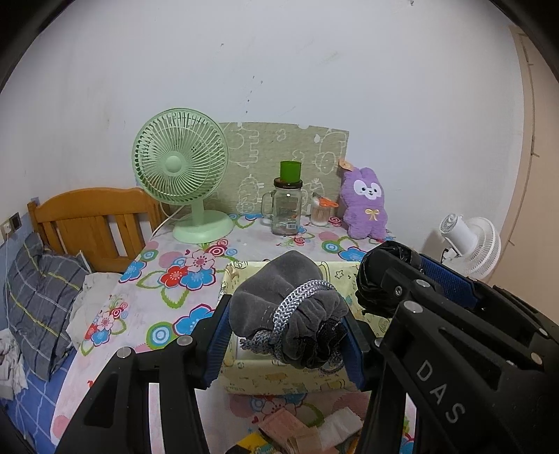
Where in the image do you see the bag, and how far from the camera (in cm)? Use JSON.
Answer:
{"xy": [368, 281], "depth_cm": 12.7}

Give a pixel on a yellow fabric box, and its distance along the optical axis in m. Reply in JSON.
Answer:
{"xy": [276, 379], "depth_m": 0.180}

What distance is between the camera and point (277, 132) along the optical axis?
557 millimetres

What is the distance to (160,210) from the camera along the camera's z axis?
60.3 centimetres

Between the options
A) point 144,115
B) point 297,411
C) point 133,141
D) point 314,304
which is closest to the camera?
point 314,304

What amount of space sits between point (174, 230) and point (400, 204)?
74.8 centimetres

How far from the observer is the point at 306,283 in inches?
3.57

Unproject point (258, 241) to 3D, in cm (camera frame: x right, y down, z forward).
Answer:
(-5.8, -0.7, 53.9)

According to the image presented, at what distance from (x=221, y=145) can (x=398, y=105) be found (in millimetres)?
562

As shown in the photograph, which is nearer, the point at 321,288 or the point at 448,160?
the point at 321,288

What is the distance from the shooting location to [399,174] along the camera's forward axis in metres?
0.632

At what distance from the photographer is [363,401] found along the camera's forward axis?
0.682 ft

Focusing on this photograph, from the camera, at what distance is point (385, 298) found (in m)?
0.117

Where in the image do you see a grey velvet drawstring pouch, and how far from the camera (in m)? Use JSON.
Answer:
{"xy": [280, 300], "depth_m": 0.092}

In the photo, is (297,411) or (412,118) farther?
(412,118)

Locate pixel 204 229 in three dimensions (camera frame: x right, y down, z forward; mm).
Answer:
(-198, -38, 532)

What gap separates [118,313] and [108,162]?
0.559 meters

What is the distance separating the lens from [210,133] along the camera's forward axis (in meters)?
0.360

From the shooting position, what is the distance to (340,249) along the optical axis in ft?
1.705

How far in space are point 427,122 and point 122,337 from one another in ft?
3.259

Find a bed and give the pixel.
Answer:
(42,297)
